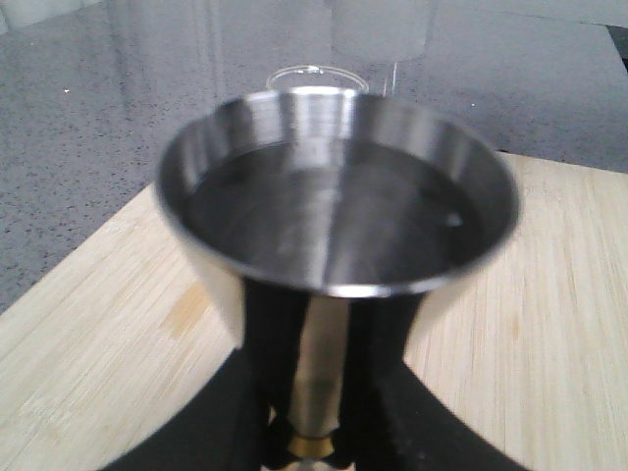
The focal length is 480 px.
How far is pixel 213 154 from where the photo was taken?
89mm

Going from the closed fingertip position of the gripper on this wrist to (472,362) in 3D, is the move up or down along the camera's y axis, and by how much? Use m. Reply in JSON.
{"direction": "down", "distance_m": 0.022}

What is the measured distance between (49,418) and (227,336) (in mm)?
63

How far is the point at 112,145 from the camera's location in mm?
338

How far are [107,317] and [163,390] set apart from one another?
1.68 inches

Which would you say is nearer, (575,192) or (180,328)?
(180,328)

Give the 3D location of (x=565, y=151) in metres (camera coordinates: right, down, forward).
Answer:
(0.186, -0.048, 0.361)

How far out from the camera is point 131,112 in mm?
381

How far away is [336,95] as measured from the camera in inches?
3.70

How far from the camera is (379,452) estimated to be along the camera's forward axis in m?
0.067

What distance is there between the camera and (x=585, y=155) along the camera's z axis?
357mm

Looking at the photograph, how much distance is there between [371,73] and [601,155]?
21.6 cm

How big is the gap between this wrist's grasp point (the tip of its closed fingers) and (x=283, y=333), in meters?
0.057

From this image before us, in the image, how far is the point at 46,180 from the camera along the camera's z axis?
0.301 m

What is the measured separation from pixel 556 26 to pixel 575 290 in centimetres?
54.9

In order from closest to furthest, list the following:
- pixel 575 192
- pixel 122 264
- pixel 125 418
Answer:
pixel 125 418, pixel 122 264, pixel 575 192

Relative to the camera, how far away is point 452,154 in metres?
0.087

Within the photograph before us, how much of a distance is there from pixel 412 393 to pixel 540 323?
142 mm

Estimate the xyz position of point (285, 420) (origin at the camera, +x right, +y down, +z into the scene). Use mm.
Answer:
(-5, 38, 90)

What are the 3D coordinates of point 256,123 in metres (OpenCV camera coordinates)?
(-0.011, -0.018, 0.093)

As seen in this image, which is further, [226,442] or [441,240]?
[441,240]

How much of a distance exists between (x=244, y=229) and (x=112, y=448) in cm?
10.0

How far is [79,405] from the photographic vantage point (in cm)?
16.1

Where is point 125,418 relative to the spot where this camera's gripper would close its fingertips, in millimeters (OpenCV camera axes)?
(-61, 33, 43)

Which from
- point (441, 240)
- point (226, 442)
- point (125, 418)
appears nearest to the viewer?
point (226, 442)

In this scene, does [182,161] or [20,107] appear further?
[20,107]

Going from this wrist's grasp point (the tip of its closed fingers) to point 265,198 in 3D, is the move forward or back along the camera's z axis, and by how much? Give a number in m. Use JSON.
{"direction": "back", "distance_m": 0.018}
